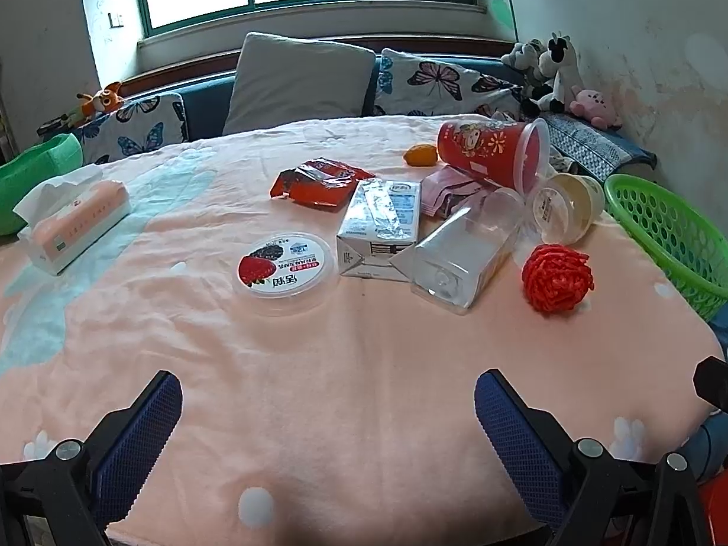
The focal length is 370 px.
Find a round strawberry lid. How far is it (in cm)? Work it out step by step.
Pixel: (284, 268)
Edge pixels: (237, 272), (330, 256)
Span in the image = √((330 − 237)² + (272 − 256)²) = 94 px
Actual span ≈ 8.0 cm
Distance = focal length × actual span ÷ span in the image = 370 × 8.0 ÷ 94 = 31.5 cm
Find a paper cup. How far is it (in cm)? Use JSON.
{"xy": [566, 207], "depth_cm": 27.4}
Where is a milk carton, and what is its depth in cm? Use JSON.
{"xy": [377, 230], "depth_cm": 28.5}
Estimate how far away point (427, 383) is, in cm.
22.0
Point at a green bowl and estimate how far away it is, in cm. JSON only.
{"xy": [25, 186], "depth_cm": 41.5}
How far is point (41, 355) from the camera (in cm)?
26.2
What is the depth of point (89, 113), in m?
1.23
